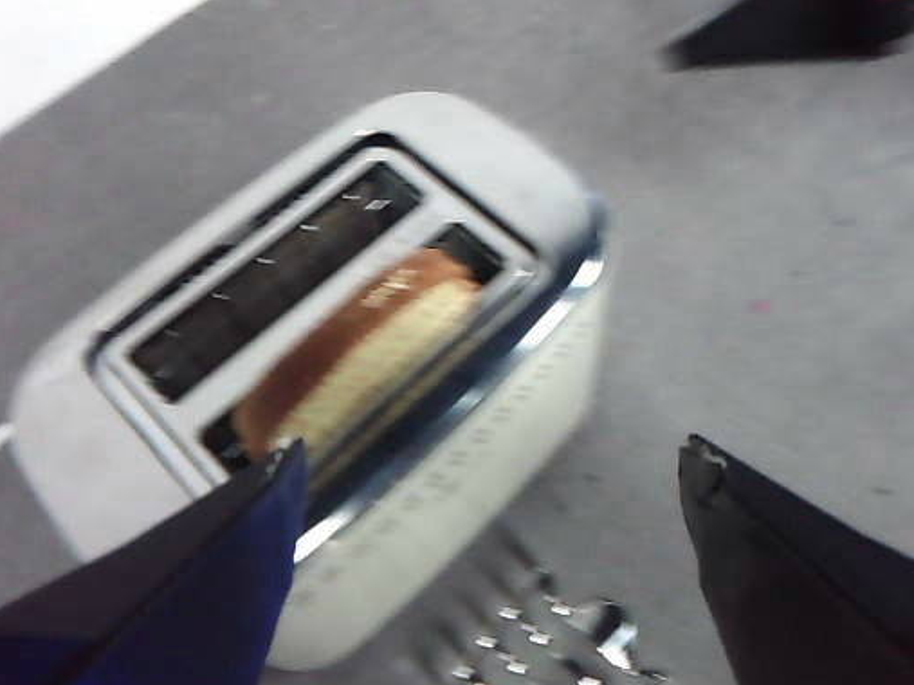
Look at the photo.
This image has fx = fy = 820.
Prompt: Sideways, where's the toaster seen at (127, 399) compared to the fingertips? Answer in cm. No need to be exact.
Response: 15 centimeters left, roughly.

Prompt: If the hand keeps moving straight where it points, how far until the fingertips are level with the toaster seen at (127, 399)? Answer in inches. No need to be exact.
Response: The toaster seen at (127, 399): 7 inches.

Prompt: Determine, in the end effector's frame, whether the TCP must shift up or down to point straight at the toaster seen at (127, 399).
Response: Move down.

